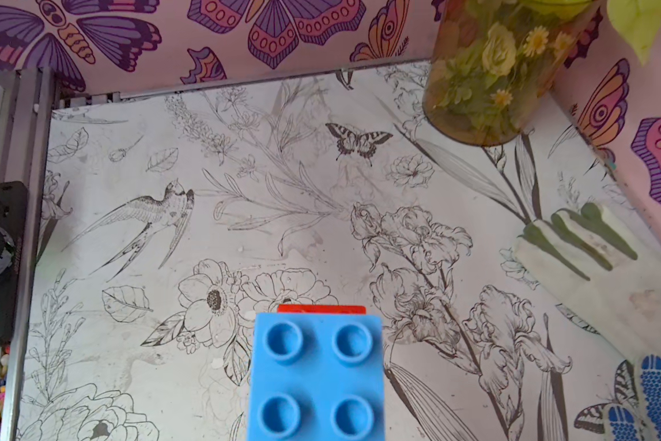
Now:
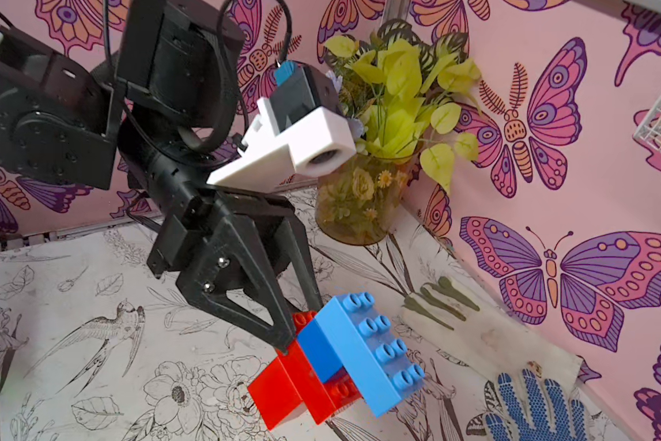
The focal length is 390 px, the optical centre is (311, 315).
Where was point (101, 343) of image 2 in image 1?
[142, 226]
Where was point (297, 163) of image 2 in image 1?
moved
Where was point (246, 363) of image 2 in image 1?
[299, 277]
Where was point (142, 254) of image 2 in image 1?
[202, 128]
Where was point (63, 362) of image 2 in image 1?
[101, 241]
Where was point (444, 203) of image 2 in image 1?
[618, 95]
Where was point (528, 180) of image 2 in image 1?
out of view
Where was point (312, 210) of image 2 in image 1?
[421, 91]
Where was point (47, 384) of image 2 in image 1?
[82, 263]
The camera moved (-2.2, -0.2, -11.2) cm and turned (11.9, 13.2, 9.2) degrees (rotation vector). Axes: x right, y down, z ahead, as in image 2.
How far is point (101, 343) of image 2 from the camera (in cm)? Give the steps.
In image 1: (142, 226)
Lens distortion: small
Corrected for the turn = (142, 226) rotated by (-11.9, -13.2, -9.2) degrees = (19, 341)
Shift in x = 19 − 101 = -82 px
Pixels from centre = 19 − 311 = -292 px
Depth = (focal length × move right − pixels from centre × move ahead) ÷ shift = (390 × (-2.2) − (-292) × (-11.2)) ÷ (-82) = (-858 − 3270.4) ÷ (-82) = -4128.4 ÷ (-82) = 50.3 cm
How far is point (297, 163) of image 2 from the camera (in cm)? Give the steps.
In image 1: it moved, so can't triangulate
Depth ≈ 22.1 cm
